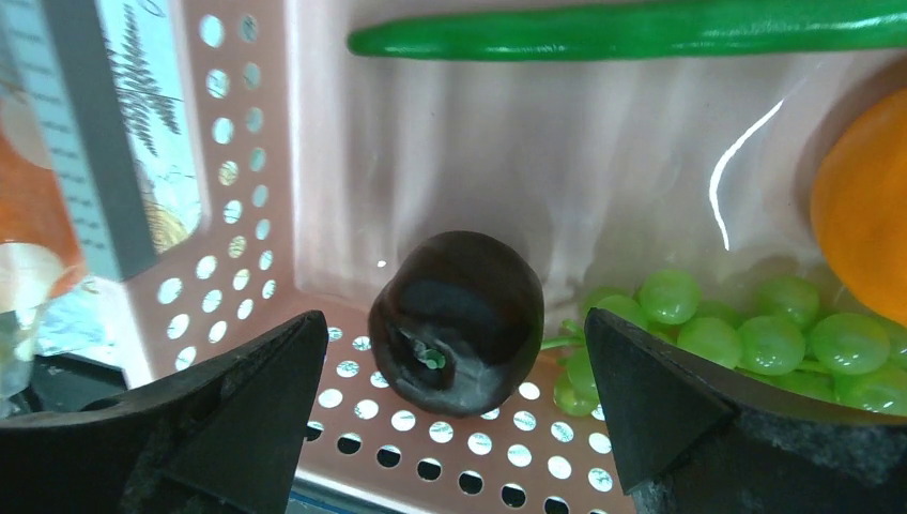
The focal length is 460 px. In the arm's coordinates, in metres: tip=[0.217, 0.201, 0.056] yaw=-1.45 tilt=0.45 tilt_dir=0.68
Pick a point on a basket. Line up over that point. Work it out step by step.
Basket: at (628, 166)
Where the gripper would land: (455, 319)
Gap right in the picture ≈ 0.050 m
Gap up in the picture ≈ 0.039 m
Picture right, in the arm's axes = (cos(yaw), sin(yaw)) = (cos(-1.45), sin(-1.45)) = (0.121, -0.993)
Picture up, in the arm's axes = (-sin(yaw), cos(yaw)) = (0.993, 0.121)
Move = gap right × picture right + gap up × picture up = 0.050 × (0.121, -0.993) + 0.039 × (0.993, 0.121) = (0.045, -0.045) m
Goal = tip + move = (0.217, 0.201) + (0.045, -0.045) = (0.262, 0.156) m
Length of the move = √(0.045² + (-0.045)²) = 0.064 m
Lined up before the move (within 0.02 m)? 0.064 ≥ 0.02, so no
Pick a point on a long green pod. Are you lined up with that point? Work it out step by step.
Long green pod: at (662, 27)
Where the gripper would land: (455, 319)
Gap right in the picture ≈ 0.050 m
Gap up in the picture ≈ 0.084 m
Picture right, in the arm's axes = (cos(yaw), sin(yaw)) = (cos(-1.45), sin(-1.45)) = (0.121, -0.993)
Picture up, in the arm's axes = (-sin(yaw), cos(yaw)) = (0.993, 0.121)
Move = gap right × picture right + gap up × picture up = 0.050 × (0.121, -0.993) + 0.084 × (0.993, 0.121) = (0.089, -0.039) m
Goal = tip + move = (0.217, 0.201) + (0.089, -0.039) = (0.306, 0.162) m
Length of the move = √(0.089² + (-0.039)²) = 0.097 m
Lined up (within 0.02 m)? 0.097 ≥ 0.02, so no
